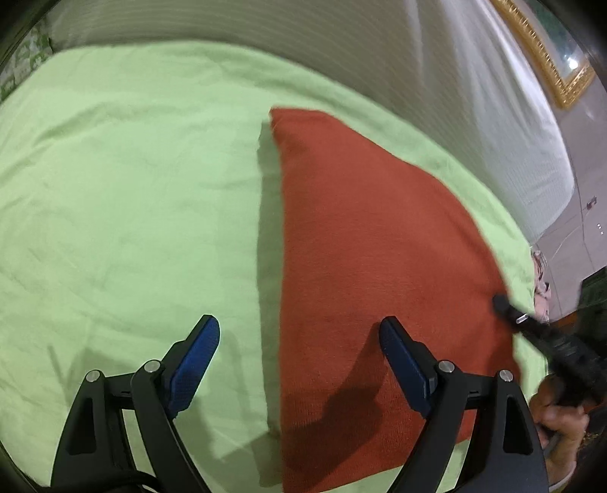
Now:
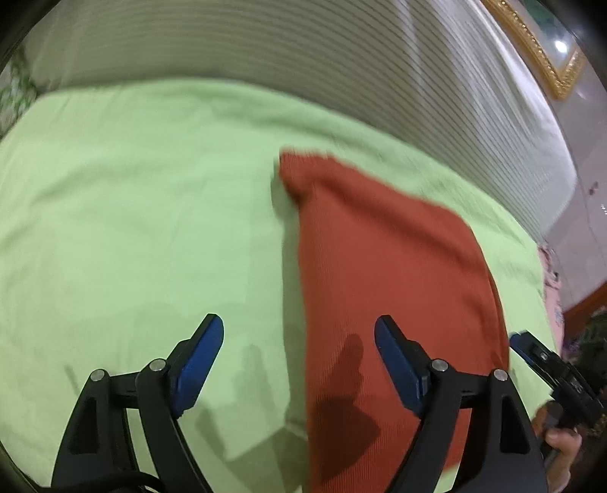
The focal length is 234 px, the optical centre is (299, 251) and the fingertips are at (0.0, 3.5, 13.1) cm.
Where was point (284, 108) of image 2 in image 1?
[289, 73]
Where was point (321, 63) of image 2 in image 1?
[328, 38]
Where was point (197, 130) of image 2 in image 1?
[206, 84]
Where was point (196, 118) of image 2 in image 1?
[206, 74]
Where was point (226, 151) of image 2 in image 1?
[231, 103]
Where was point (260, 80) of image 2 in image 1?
[270, 47]
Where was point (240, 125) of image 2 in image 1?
[246, 84]
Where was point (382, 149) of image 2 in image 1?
[380, 121]
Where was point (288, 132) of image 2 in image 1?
[291, 94]
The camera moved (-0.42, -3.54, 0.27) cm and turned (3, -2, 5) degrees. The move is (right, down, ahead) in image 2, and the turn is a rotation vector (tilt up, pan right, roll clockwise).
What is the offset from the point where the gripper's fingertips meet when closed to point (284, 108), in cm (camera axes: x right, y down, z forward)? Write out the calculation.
Match in image 1: (289, 73)
Lens distortion: too large to triangulate
Depth by eye ≈ 23.0 cm
Right of the camera ≈ -1.7 cm
Down from the camera ≈ -16.2 cm
From the fingertips = (right, down, depth) - fingertips = (-1.7, -16.2, 23.0) - (0.0, 3.5, 13.1) = (-1.7, -19.7, 9.9) cm
Between the fingers? no
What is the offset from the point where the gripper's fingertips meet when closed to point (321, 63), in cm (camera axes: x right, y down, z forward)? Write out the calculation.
Match in image 1: (328, 38)
Lens distortion: too large to triangulate
Depth by eye ≈ 20.5 cm
Right of the camera ≈ 2.5 cm
Down from the camera ≈ -21.7 cm
From the fingertips = (right, down, depth) - fingertips = (2.5, -21.7, 20.5) - (0.0, 3.5, 13.1) = (2.5, -25.2, 7.4) cm
Between the fingers? no
